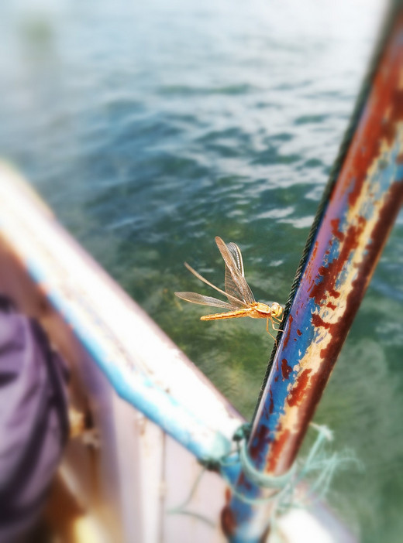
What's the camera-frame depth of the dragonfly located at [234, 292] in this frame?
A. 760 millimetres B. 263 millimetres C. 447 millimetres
B. 263 millimetres
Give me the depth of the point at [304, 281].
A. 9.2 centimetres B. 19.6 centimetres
B. 19.6 centimetres
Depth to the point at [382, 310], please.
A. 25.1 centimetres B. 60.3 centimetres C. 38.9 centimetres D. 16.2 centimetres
C. 38.9 centimetres
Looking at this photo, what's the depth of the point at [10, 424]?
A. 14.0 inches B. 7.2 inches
A. 14.0 inches
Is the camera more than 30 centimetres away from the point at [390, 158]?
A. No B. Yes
A. No
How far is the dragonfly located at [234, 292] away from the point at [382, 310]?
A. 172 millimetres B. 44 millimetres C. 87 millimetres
A. 172 millimetres
